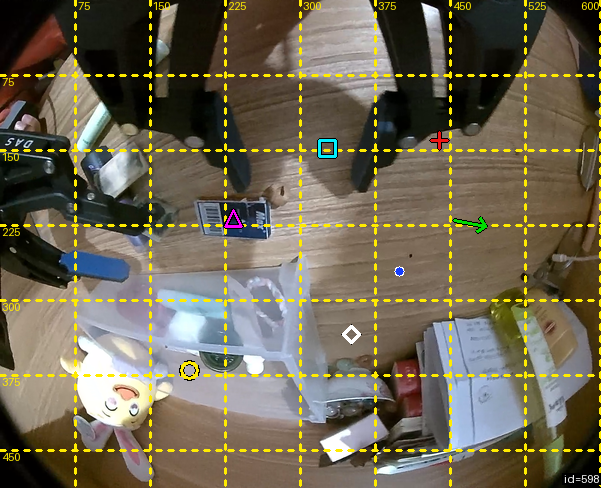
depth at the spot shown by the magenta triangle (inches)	5.5
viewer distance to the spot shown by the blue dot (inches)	6.4
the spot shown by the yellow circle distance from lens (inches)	10.0
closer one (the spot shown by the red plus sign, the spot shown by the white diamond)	spot shown by the red plus sign
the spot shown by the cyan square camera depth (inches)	4.6
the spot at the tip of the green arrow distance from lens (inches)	5.2
